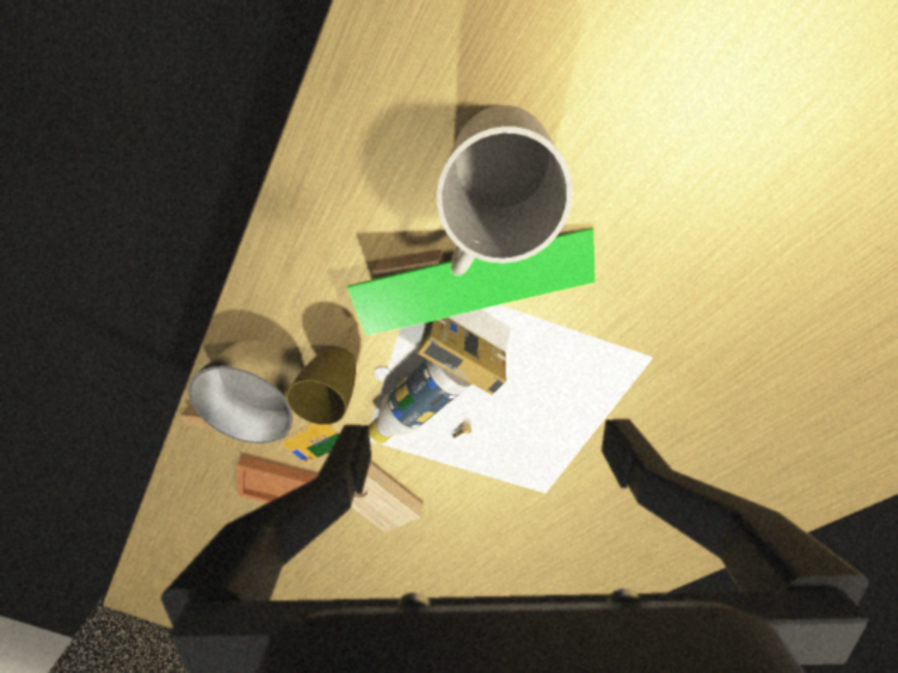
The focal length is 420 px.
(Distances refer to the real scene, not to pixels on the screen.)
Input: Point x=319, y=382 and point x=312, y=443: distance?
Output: 20.3 cm.
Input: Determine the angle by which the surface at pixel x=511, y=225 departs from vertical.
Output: 0°.
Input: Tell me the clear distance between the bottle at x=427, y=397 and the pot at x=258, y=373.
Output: 8.3 cm.
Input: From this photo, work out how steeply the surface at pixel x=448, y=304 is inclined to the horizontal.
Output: 11°.
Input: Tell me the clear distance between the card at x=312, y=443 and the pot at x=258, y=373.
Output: 3.5 cm.
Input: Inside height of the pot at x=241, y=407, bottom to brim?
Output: 4.7 cm.
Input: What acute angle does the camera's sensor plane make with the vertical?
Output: 55°.
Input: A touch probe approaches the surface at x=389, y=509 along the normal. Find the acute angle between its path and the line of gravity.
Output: 0°.
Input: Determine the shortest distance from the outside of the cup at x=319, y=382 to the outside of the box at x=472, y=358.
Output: 8.5 cm.
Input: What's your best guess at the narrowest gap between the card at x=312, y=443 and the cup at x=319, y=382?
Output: 8.2 cm.
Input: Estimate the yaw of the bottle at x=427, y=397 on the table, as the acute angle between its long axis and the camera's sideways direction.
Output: 50°.
